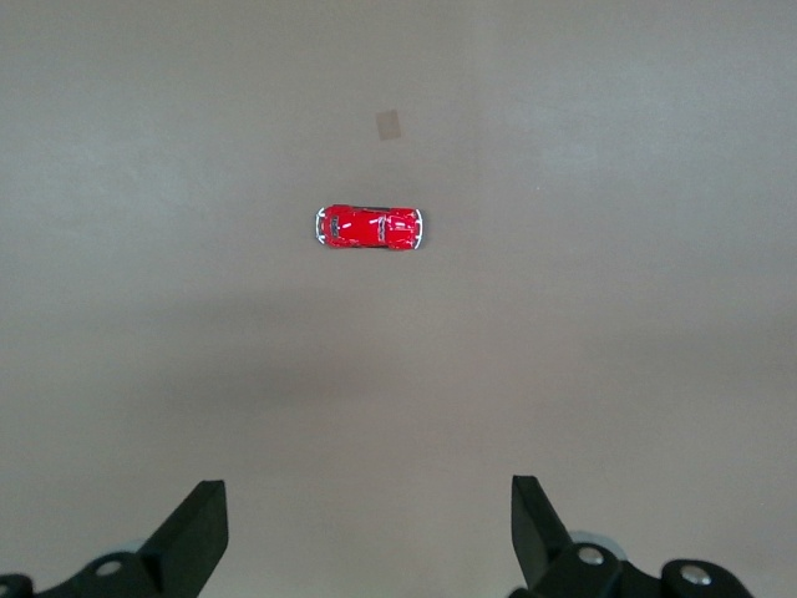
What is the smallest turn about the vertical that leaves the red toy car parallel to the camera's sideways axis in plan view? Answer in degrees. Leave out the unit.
2
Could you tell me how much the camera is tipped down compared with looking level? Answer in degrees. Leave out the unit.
78
